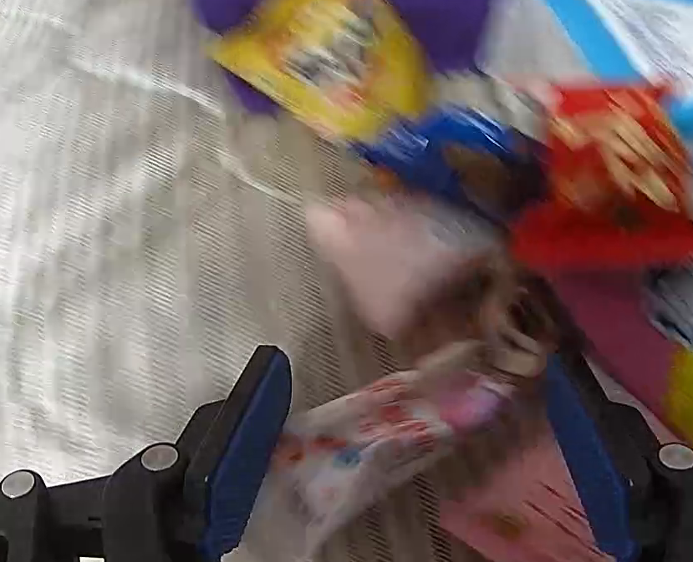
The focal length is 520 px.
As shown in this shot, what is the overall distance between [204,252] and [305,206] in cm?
3.8

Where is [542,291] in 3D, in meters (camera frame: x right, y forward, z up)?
(0.057, 0.143, -0.004)

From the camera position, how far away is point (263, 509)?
129mm

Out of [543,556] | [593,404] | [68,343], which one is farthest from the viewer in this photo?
[68,343]

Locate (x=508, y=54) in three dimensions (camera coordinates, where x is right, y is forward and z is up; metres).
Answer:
(0.066, 0.192, 0.094)

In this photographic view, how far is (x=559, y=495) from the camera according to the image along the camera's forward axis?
122mm

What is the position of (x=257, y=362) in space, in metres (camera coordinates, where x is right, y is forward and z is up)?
(-0.020, 0.111, -0.018)

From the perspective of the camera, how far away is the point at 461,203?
14.8 cm

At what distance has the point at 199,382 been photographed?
14.5 centimetres

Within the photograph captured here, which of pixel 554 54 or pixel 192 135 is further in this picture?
pixel 192 135

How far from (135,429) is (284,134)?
4.67 inches

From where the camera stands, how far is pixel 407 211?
0.15 meters

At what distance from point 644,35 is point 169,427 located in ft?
0.70

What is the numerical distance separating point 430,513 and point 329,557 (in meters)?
0.03

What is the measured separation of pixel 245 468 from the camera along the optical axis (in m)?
0.09

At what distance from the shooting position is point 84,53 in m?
0.20

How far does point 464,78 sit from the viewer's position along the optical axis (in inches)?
8.42

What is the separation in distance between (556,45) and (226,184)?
129mm

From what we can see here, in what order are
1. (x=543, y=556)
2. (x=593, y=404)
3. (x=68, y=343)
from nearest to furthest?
(x=593, y=404)
(x=543, y=556)
(x=68, y=343)

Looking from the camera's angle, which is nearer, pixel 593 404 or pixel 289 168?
pixel 593 404

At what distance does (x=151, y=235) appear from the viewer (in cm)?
16.5

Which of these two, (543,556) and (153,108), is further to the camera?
(153,108)

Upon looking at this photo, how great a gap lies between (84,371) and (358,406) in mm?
84
